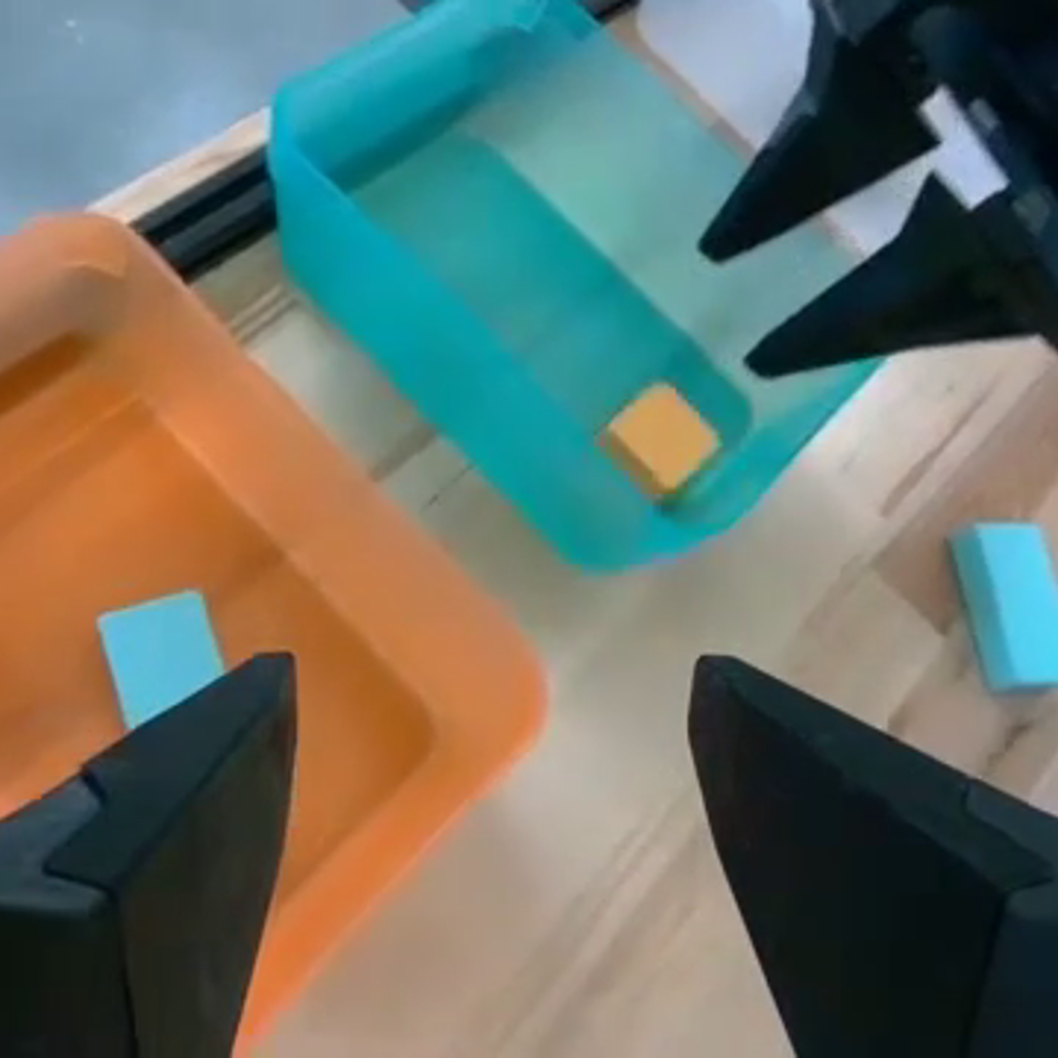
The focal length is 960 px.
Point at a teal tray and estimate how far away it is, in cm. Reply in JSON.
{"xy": [506, 177], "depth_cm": 37.5}
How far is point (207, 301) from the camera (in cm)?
32.5
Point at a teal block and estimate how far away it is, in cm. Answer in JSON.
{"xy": [1027, 656], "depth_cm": 33.5}
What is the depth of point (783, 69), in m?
0.414
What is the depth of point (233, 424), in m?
0.284
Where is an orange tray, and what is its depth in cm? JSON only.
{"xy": [22, 459], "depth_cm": 29.1}
